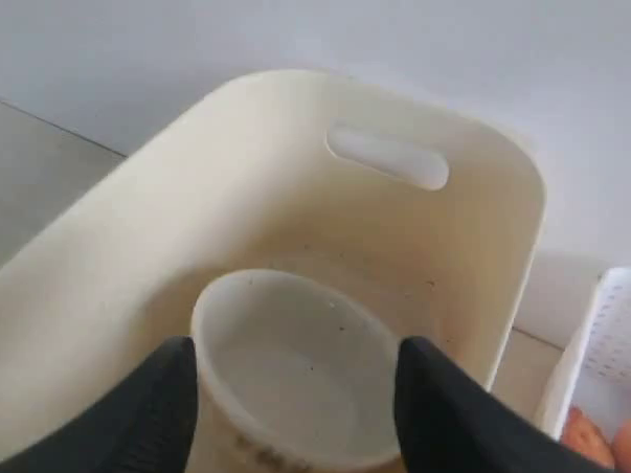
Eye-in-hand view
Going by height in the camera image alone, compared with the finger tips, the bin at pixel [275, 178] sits higher.
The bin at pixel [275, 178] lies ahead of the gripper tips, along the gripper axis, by 8.9 in.
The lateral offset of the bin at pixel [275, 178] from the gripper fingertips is 0.4 in to the left.
